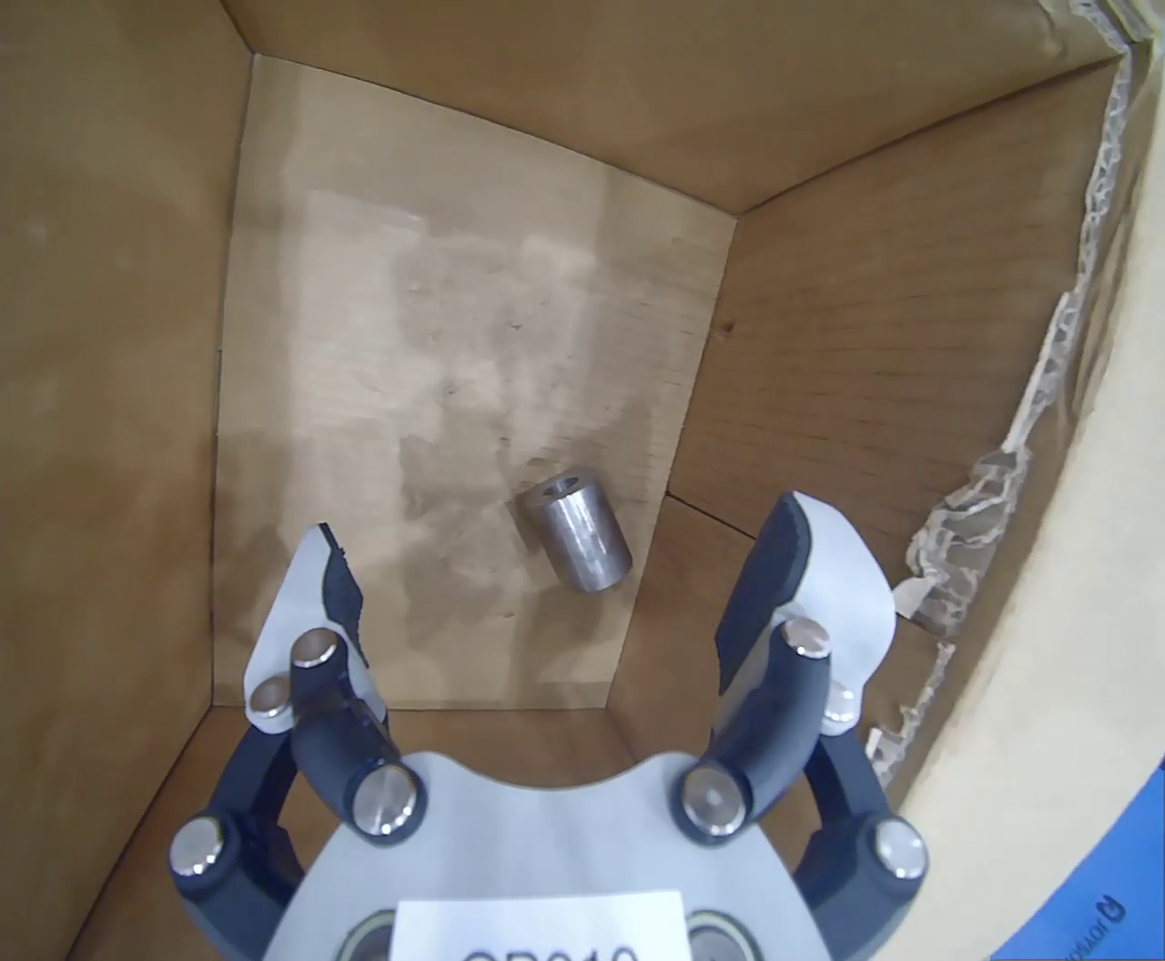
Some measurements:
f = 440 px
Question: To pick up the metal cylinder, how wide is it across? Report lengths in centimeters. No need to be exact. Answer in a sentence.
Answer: The metal cylinder has a width of 4 cm.

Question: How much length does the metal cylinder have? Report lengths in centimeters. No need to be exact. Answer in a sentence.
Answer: At its longest, the metal cylinder measures roughly 6 cm.

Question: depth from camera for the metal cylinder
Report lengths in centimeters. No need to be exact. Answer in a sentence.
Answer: The range from the camera to the metal cylinder is 20 cm.

